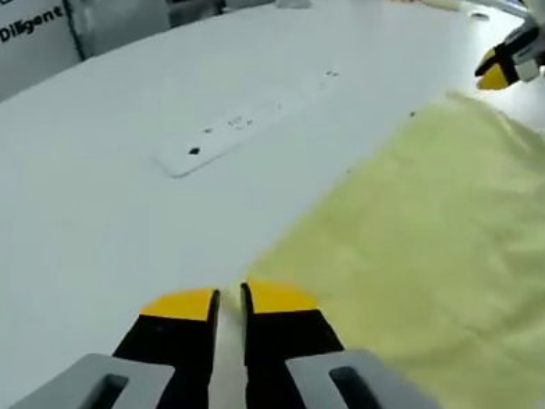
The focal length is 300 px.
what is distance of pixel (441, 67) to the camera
about 38.5 centimetres
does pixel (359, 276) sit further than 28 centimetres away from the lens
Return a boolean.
false
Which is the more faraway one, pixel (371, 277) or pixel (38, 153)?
pixel (38, 153)
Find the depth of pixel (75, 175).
about 24.6 centimetres
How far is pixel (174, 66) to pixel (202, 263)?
about 40.4 centimetres
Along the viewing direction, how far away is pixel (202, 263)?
about 18.0 centimetres
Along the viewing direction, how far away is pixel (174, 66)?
about 44.9 centimetres
